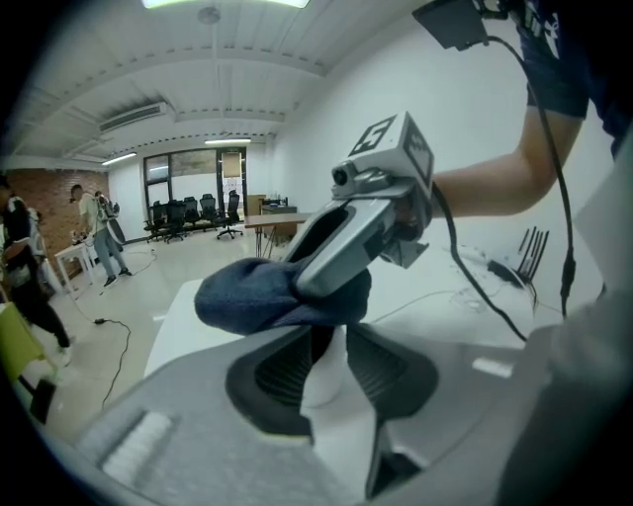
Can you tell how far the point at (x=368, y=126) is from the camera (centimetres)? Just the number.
107.6
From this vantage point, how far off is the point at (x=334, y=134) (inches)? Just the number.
58.6
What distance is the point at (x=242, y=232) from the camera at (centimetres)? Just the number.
347.4
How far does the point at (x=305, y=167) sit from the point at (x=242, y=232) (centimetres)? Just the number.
230.5
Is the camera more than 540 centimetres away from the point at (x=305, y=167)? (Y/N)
N
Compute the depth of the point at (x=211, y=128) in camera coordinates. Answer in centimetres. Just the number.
272.8
